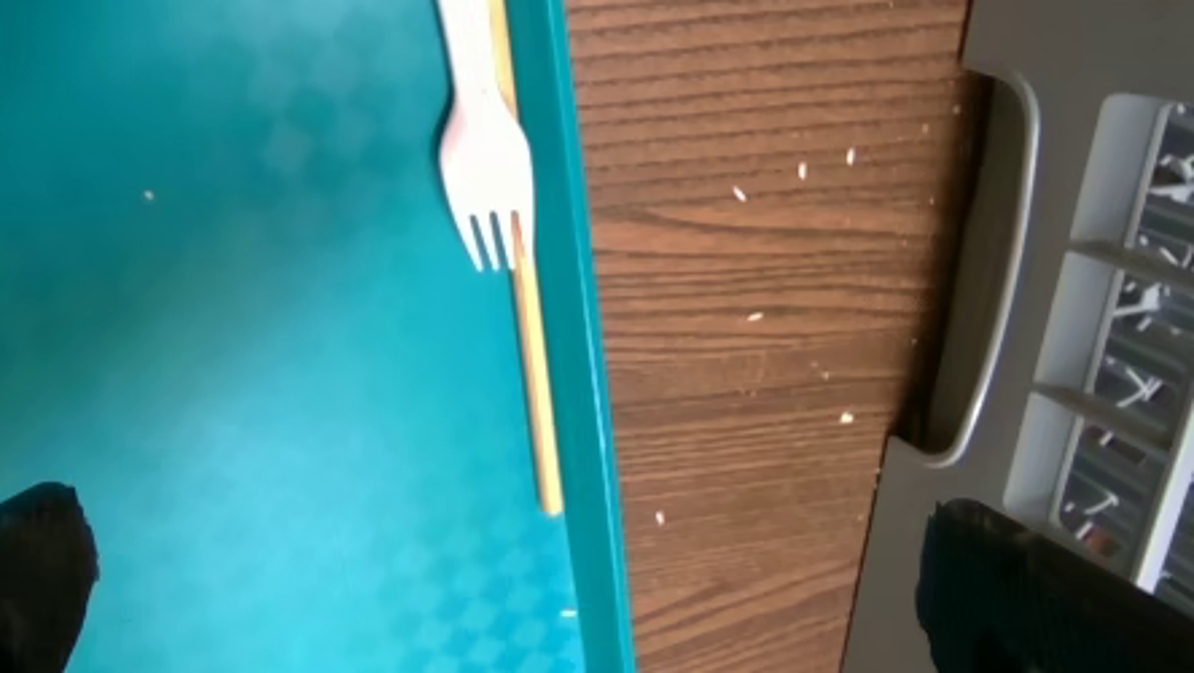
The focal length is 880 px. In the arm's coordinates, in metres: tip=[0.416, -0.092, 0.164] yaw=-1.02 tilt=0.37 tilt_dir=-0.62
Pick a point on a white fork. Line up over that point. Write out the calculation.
White fork: at (509, 189)
Going straight down, the gripper lands at: (307, 168)
Offset right in the image ≈ 0.055 m
Offset up in the image ≈ -0.007 m
Image right, in the arm's axes = (cos(yaw), sin(yaw)) = (cos(-1.02), sin(-1.02)) = (0.523, -0.852)
Image up, in the arm's axes = (-sin(yaw), cos(yaw)) = (0.852, 0.523)
Move = offset right × image right + offset up × image up = 0.055 × (0.523, -0.852) + (-0.007) × (0.852, 0.523) = (0.023, -0.051) m
New position = tip + move = (0.416, -0.092) + (0.023, -0.051) = (0.439, -0.143) m
Distance to move = √(0.023² + (-0.051)²) = 0.056 m
Lined up to begin with (within 0.02 m)? 0.056 ≥ 0.02, so no
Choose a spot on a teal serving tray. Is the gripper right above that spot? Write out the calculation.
Teal serving tray: at (55, 249)
Going straight down, the gripper lands at: (307, 168)
Offset right in the image ≈ -0.067 m
Offset up in the image ≈ -0.017 m
Image right, in the arm's axes = (cos(yaw), sin(yaw)) = (cos(-1.02), sin(-1.02)) = (0.523, -0.852)
Image up, in the arm's axes = (-sin(yaw), cos(yaw)) = (0.852, 0.523)
Move = offset right × image right + offset up × image up = -0.067 × (0.523, -0.852) + (-0.017) × (0.852, 0.523) = (-0.050, 0.048) m
New position = tip + move = (0.416, -0.092) + (-0.050, 0.048) = (0.366, -0.044) m
Distance to move = √((-0.050)² + 0.048²) = 0.069 m
Lined up (within 0.02 m)? 0.069 ≥ 0.02, so no
